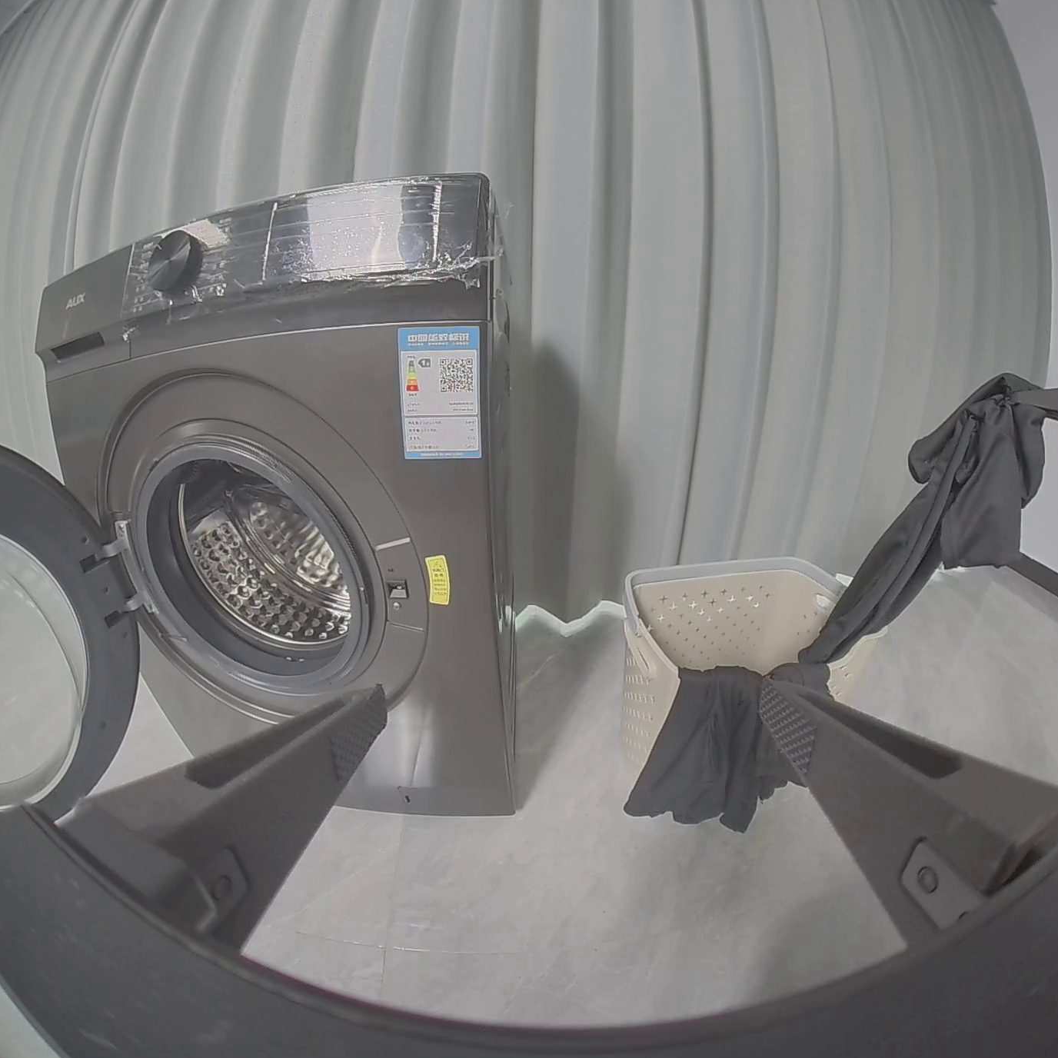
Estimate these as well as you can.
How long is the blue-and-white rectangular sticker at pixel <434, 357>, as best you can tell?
4.3 inches
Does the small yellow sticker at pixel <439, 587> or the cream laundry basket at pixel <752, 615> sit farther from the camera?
the cream laundry basket
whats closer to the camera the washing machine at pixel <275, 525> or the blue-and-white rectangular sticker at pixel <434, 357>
the blue-and-white rectangular sticker
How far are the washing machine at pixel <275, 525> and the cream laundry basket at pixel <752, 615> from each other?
35.8 inches
